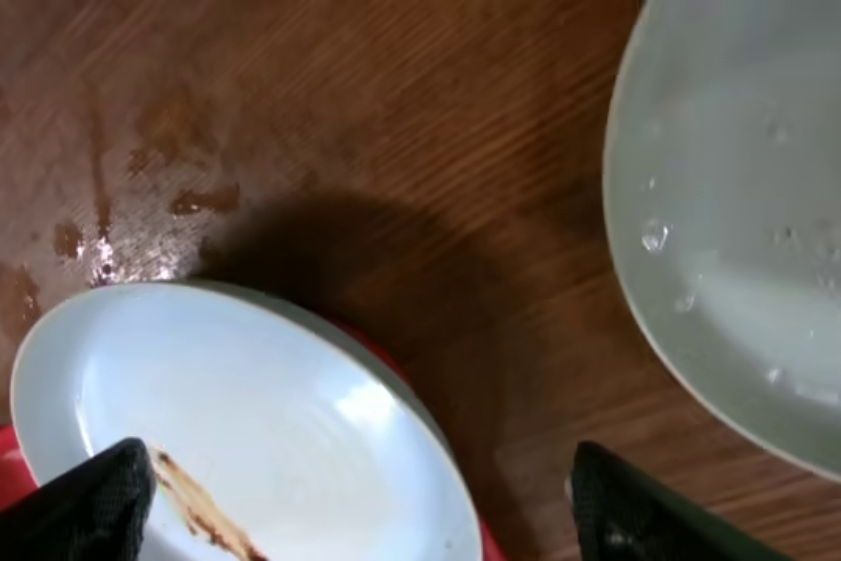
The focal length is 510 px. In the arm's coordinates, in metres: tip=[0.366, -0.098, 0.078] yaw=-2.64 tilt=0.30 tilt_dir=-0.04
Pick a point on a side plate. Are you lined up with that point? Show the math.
Side plate: at (754, 234)
Where the gripper would land: (426, 311)
Error right in the picture ≈ 0.093 m
Error up in the picture ≈ 0.034 m
Picture right, in the arm's axes = (cos(yaw), sin(yaw)) = (cos(-2.64), sin(-2.64)) = (-0.877, -0.481)
Picture up, in the arm's axes = (-sin(yaw), cos(yaw)) = (0.481, -0.877)
Move = error right × picture right + error up × picture up = 0.093 × (-0.877, -0.481) + 0.034 × (0.481, -0.877) = (-0.065, -0.075) m
New position = tip + move = (0.366, -0.098) + (-0.065, -0.075) = (0.301, -0.173) m
Length of the move = √((-0.065)² + (-0.075)²) = 0.099 m
Lined up (within 0.02 m)? 0.099 ≥ 0.02, so no
